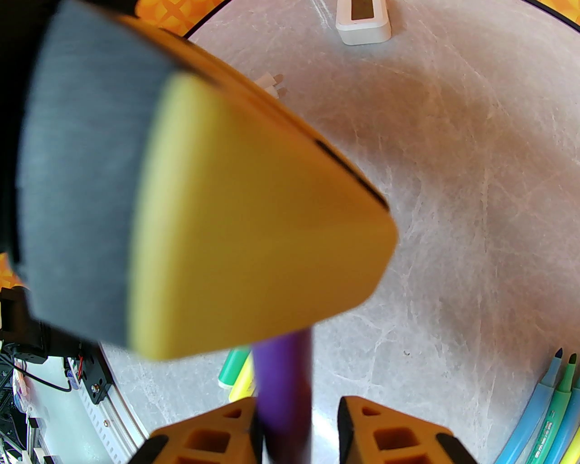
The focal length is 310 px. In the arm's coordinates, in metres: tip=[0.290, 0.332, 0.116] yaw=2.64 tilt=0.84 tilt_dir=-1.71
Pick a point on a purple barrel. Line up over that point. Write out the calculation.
Purple barrel: at (284, 386)
Where the gripper would land: (299, 399)
Offset right in the picture ~ 0.006 m (measured in the arm's xy plane; from this camera angle, the point appears left of the landing spot)
Offset up in the picture ~ 0.009 m
Picture right, in the arm's axes = (cos(yaw), sin(yaw)) = (cos(2.64), sin(2.64)) = (-0.877, 0.481)
Picture up, in the arm's axes = (-sin(yaw), cos(yaw)) = (-0.481, -0.877)
Move = offset right * picture right + offset up * picture up = 0.006 * (-0.877, 0.481) + 0.009 * (-0.481, -0.877) = (-0.010, -0.005) m
New position = tip + move = (0.290, 0.332) + (-0.010, -0.005) = (0.280, 0.327) m
Distance to move = sqrt((-0.010)**2 + (-0.005)**2) = 0.011 m
Lined up before moving (within 0.02 m)? 0.011 < 0.02, so yes
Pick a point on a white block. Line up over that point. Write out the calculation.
White block: at (363, 19)
Where the gripper would land: (299, 399)
Offset right in the picture ~ 0.046 m
Offset up in the picture ~ 0.307 m
Picture right, in the arm's axes = (cos(yaw), sin(yaw)) = (cos(2.64), sin(2.64)) = (-0.877, 0.481)
Picture up, in the arm's axes = (-sin(yaw), cos(yaw)) = (-0.481, -0.877)
Move = offset right * picture right + offset up * picture up = 0.046 * (-0.877, 0.481) + 0.307 * (-0.481, -0.877) = (-0.188, -0.247) m
New position = tip + move = (0.290, 0.332) + (-0.188, -0.247) = (0.102, 0.085) m
Distance to move = sqrt((-0.188)**2 + (-0.247)**2) = 0.310 m
Lined up before moving (within 0.02 m)? 0.310 >= 0.02, so no
